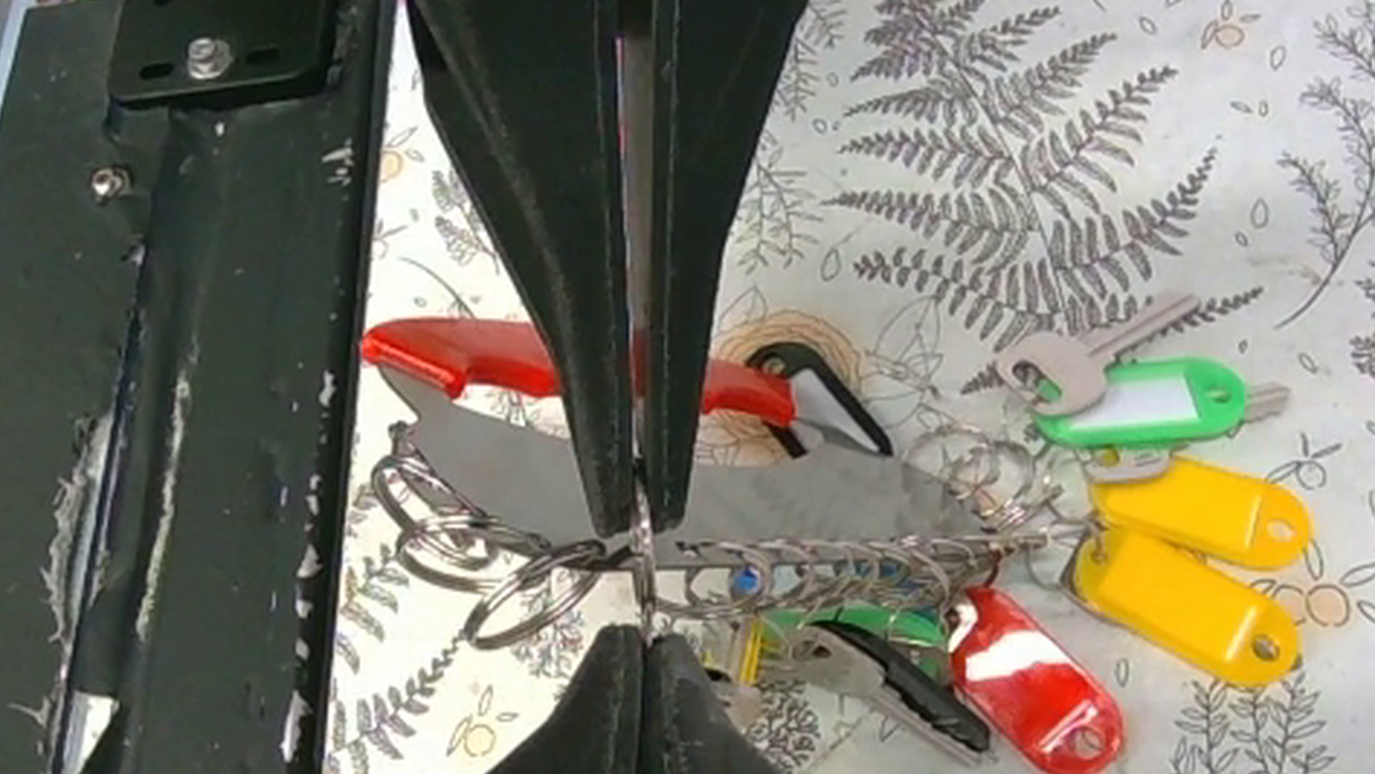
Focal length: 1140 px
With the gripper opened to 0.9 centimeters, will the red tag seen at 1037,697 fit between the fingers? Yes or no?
No.
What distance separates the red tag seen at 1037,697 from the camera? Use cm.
23.6 centimeters.
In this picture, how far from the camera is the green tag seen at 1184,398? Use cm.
26.5 centimeters.
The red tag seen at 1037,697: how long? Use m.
0.039 meters.
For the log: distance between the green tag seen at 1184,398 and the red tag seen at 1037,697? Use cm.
8.4 centimeters.
